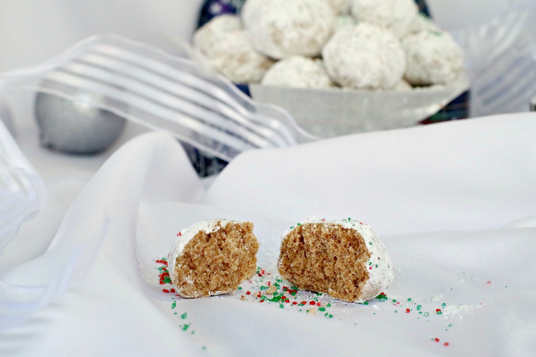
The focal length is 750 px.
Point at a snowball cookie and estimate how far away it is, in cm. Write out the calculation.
Location: (335, 259)
Opposite edges: (281, 246), (393, 273)
Size in the image = sqrt((393 - 281)**2 + (273 - 246)**2) = 115 px
Real size ~ 3.3 cm
Distance from the camera = focal length * real size / size in the image = 750 * 3.3 / 115 = 21.5 cm
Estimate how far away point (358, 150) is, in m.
0.274
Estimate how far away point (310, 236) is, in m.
0.218
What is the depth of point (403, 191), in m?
0.267
